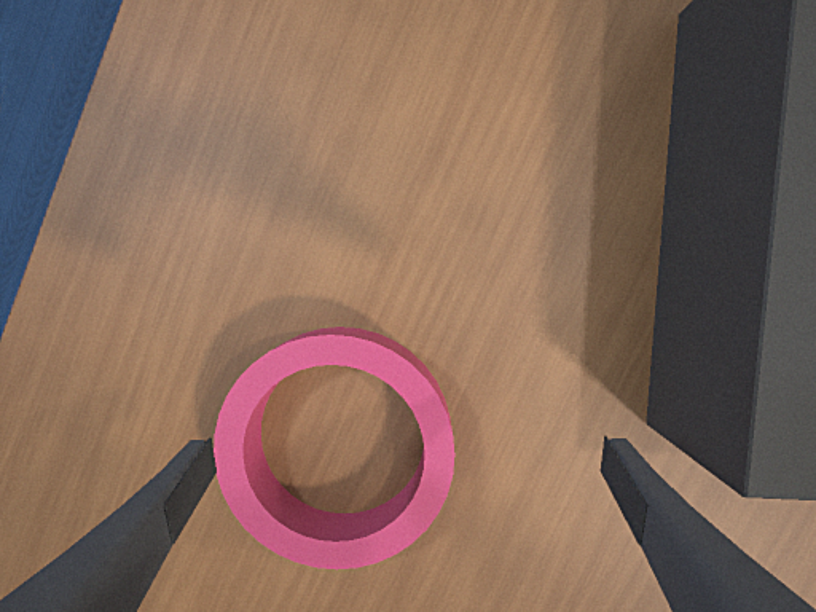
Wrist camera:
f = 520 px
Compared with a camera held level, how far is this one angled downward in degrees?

84

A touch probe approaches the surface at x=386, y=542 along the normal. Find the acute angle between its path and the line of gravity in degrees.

0

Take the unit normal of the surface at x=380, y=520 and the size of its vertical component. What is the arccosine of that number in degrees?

89

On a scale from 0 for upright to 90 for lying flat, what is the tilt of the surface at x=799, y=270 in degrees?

90

